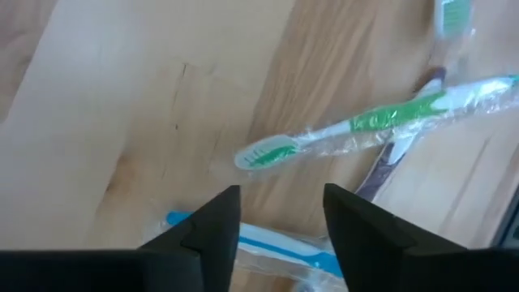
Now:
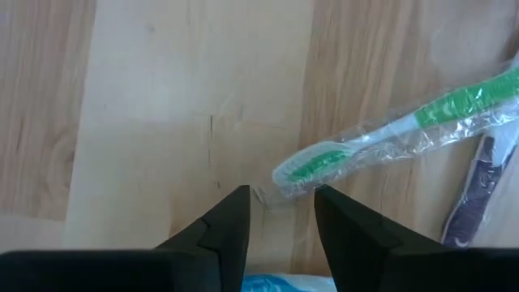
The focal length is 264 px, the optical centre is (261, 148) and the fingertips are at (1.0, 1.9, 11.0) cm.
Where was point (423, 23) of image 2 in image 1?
[371, 42]
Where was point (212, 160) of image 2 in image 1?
[177, 104]
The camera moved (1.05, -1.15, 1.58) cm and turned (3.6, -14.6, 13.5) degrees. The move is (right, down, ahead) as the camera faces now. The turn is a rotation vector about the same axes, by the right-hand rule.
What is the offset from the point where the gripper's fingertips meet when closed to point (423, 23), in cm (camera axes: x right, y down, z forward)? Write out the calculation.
Same point in image 1: (371, 42)
Lens distortion: small
With the camera's turn undone = (371, 42) rotated by (-3.6, 14.6, -13.5) degrees = (425, 14)
Parallax in y = 14 − 23 = -9 px, too small to triangulate
Depth by eye ≈ 11.7 cm
Right of the camera = (x − centre x) × depth ÷ focal length = (423 − 261) × 11.7 ÷ 264 = 7.2 cm
Down from the camera = (y − centre y) × depth ÷ focal length = (23 − 148) × 11.7 ÷ 264 = -5.5 cm
Offset = (right, down, depth) − fingertips = (7.2, -5.5, 11.7) − (1.0, 1.9, 11.0) = (6.2, -7.4, 0.7) cm
Between the fingers? no
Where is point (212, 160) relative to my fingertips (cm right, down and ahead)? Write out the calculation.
Same point in image 1: (177, 104)
Lens distortion: small
With the camera's turn undone = (177, 104) rotated by (-3.6, 14.6, -13.5) degrees = (241, 135)
Parallax in x = 241 − 212 = 29 px
Pixels from centre = 241 − 261 = -20 px
Depth = (focal length × move right − pixels from centre × move ahead) ÷ parallax = (264 × 1.05 − (-20) × 1.58) ÷ 29 = (277.2 − (-31.6)) ÷ 29 = 308.8 ÷ 29 = 10.6 cm
Right of the camera = (x − centre x) × depth ÷ focal length = (212 − 261) × 10.6 ÷ 264 = -2.0 cm
Down from the camera = (y − centre y) × depth ÷ focal length = (160 − 148) × 10.6 ÷ 264 = 0.5 cm
Offset = (right, down, depth) − fingertips = (-2.0, 0.5, 10.6) − (1.0, 1.9, 11.0) = (-3.0, -1.4, -0.4) cm
Between the fingers? maybe
